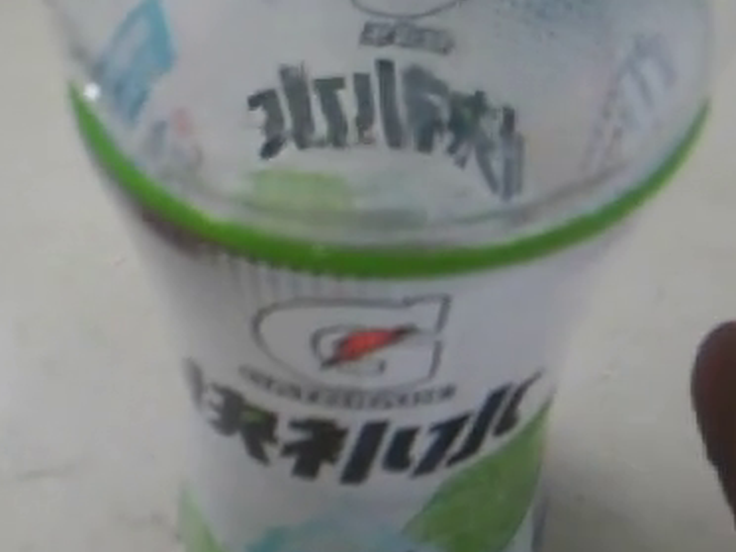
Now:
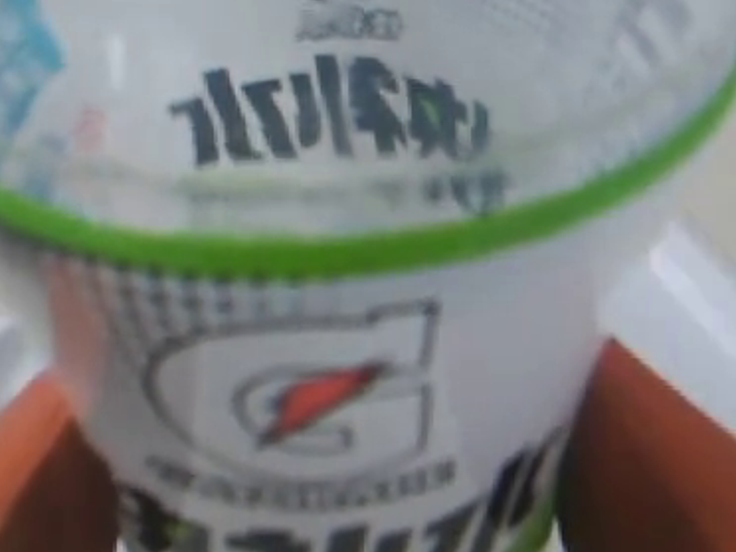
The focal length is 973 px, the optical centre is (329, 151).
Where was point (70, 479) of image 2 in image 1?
on the gripper
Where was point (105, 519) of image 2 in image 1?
on the gripper
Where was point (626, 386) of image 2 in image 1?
on the gripper
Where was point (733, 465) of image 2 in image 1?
on the gripper
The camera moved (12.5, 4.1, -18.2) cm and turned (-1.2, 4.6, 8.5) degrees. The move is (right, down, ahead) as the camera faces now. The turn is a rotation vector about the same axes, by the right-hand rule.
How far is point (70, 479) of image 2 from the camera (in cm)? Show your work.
In image 1: it moves with the camera, so can't triangulate
Depth ≈ 9.4 cm
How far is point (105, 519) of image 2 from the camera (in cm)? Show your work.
In image 1: it moves with the camera, so can't triangulate
Depth ≈ 10.4 cm
